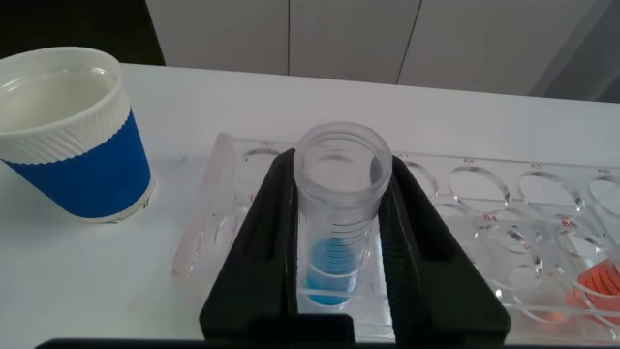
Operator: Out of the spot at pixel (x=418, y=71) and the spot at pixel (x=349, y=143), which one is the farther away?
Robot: The spot at pixel (x=418, y=71)
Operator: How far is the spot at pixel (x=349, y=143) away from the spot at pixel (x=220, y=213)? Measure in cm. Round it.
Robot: 13 centimetres
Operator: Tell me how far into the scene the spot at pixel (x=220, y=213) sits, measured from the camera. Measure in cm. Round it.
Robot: 22 centimetres
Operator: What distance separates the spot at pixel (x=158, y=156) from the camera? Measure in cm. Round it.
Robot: 25 centimetres
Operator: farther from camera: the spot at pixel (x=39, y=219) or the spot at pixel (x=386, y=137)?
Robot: The spot at pixel (x=386, y=137)
